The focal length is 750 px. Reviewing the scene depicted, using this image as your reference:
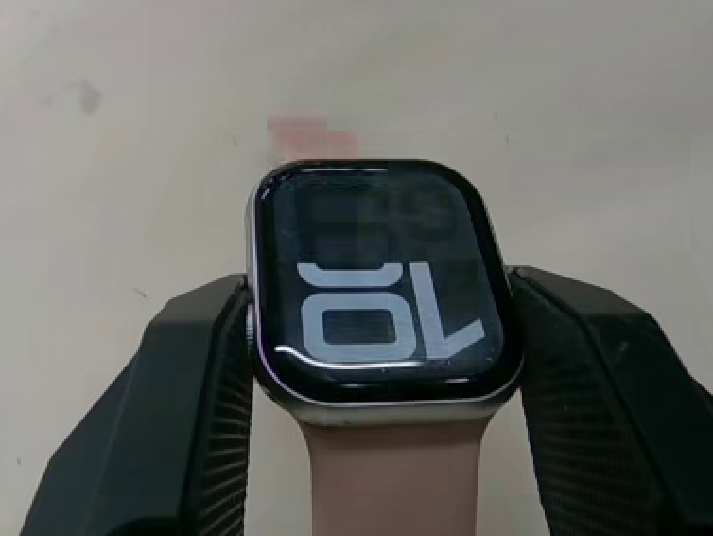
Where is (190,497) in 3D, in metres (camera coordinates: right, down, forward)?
(-0.013, 0.018, 0.060)

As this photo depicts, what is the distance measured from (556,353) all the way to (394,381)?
1.9cm

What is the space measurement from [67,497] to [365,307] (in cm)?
4.3

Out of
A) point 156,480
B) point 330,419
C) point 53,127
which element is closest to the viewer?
point 156,480

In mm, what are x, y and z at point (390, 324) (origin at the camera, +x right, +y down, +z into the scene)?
(4, 7, 92)

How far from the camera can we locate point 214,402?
71mm

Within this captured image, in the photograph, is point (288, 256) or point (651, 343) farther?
point (288, 256)

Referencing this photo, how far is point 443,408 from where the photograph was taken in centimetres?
8.8

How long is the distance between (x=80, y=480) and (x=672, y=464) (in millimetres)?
49

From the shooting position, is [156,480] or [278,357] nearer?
[156,480]

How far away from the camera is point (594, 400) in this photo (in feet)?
0.238

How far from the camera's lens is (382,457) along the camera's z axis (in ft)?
0.295

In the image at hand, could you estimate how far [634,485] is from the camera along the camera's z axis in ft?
0.212

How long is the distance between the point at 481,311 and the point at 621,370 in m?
0.025

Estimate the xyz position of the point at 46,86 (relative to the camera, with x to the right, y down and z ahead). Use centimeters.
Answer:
(-12.4, -7.2, 28.8)

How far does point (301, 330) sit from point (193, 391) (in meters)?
0.023

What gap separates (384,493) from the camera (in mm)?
90

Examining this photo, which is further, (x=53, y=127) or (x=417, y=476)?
(x=53, y=127)

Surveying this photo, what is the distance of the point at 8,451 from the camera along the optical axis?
200 millimetres

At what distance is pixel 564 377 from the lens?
0.082 meters

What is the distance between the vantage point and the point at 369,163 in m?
0.109

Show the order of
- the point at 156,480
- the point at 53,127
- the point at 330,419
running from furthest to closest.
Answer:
the point at 53,127
the point at 330,419
the point at 156,480
